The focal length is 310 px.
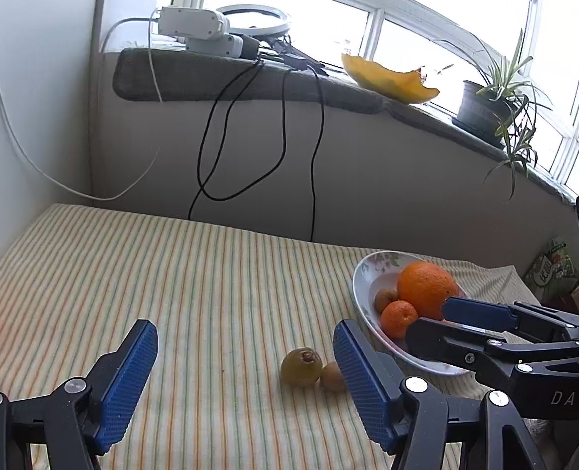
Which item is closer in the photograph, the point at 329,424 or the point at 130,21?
the point at 329,424

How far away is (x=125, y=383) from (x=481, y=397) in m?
0.34

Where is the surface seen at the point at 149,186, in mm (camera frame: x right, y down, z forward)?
(-228, -83, 466)

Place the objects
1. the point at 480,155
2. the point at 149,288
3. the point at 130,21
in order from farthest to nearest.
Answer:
the point at 480,155 > the point at 130,21 > the point at 149,288

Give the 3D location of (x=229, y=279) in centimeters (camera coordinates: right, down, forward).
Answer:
(-6.0, 4.5, 30.1)

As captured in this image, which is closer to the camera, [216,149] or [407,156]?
[216,149]

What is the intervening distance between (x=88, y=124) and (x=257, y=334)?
42.4cm

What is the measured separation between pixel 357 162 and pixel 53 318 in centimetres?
47.9

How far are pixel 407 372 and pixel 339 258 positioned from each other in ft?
0.55

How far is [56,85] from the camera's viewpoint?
0.28 metres

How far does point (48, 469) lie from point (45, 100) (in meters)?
0.39

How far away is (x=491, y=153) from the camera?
1.711 ft

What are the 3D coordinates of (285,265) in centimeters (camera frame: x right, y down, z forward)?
(-0.5, 3.4, 34.6)

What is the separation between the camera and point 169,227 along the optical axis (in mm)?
344

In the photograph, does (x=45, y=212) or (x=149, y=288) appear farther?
(x=45, y=212)

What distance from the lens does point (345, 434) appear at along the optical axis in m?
0.20

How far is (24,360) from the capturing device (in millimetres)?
157

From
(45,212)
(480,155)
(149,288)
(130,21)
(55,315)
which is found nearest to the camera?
(55,315)

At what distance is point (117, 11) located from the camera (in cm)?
34.6

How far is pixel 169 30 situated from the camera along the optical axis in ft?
1.28

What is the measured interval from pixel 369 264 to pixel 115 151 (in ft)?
1.37

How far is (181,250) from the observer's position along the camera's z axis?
0.32 metres

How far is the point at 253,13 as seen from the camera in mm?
743
